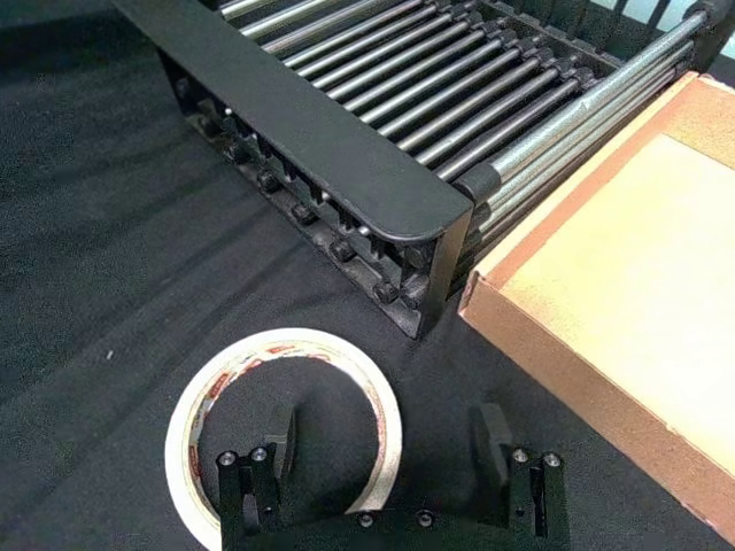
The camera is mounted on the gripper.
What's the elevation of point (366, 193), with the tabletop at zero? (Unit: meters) around 0.087 meters
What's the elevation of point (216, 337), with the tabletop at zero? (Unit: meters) around 0.000 meters
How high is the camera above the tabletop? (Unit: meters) around 0.191 meters
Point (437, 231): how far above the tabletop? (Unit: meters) around 0.087 meters
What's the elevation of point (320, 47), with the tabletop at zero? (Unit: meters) around 0.016 meters
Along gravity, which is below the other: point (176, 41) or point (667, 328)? point (667, 328)
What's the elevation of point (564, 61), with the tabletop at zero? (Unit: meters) around 0.018 meters
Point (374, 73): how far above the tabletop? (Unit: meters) around 0.015 meters
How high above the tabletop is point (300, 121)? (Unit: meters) around 0.087 meters
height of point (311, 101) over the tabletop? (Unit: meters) around 0.087 meters
